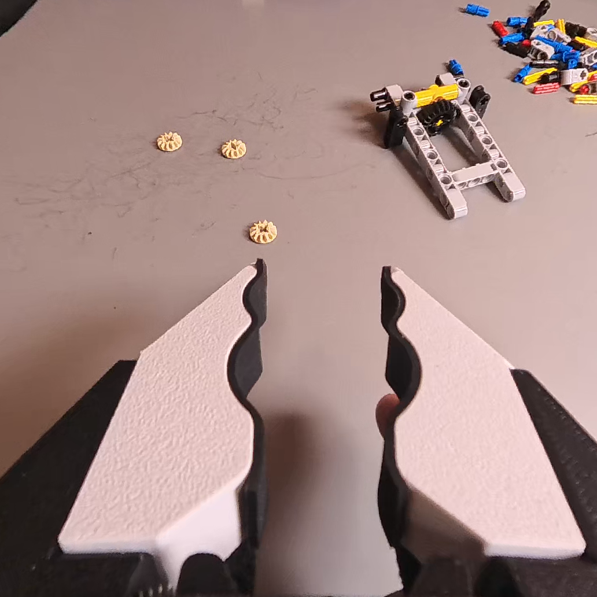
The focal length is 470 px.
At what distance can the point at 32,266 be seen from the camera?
219mm

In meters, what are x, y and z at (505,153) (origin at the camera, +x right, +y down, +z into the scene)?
(0.115, -0.079, 0.251)

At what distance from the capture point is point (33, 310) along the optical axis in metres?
0.207

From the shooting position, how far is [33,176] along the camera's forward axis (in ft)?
0.821

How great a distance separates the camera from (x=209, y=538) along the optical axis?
0.068 metres

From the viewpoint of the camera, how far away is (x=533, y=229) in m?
0.222

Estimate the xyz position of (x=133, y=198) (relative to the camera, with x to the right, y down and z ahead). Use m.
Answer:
(-0.081, -0.049, 0.240)

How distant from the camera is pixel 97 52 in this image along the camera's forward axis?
0.307 m

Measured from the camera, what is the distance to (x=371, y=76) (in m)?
0.289

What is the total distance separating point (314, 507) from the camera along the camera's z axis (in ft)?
0.524

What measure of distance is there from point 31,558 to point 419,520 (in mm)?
53

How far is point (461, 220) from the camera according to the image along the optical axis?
0.227 meters

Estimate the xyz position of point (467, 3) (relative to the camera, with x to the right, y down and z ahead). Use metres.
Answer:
(0.123, -0.209, 0.333)
